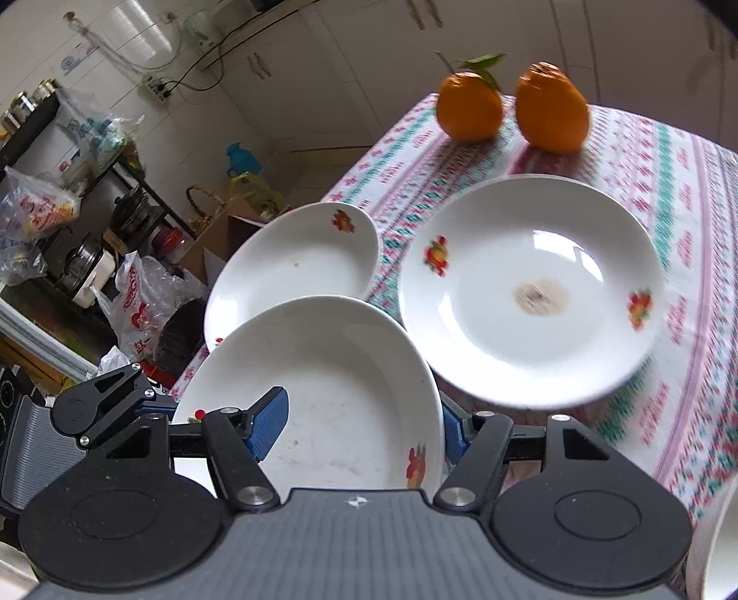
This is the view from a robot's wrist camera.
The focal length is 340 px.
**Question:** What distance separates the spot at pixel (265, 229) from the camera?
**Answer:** 343 millimeters

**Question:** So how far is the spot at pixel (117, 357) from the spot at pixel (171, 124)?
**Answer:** 1245 millimeters

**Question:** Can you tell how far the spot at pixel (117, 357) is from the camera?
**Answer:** 699 millimeters

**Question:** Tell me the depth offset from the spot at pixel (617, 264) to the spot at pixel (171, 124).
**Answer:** 1118 millimeters

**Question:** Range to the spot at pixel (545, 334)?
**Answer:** 200 millimeters

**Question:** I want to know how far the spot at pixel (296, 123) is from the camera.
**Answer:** 1445 millimeters

